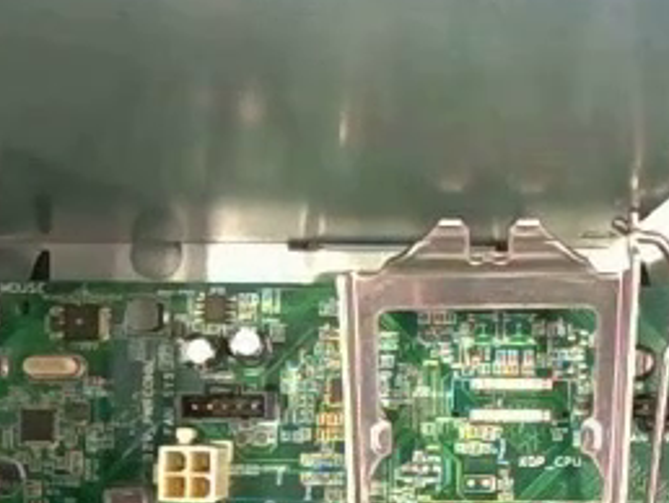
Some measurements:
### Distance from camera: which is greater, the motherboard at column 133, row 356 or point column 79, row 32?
The motherboard at column 133, row 356

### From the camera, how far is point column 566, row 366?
~18.6 cm

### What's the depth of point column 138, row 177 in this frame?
~14.8 cm

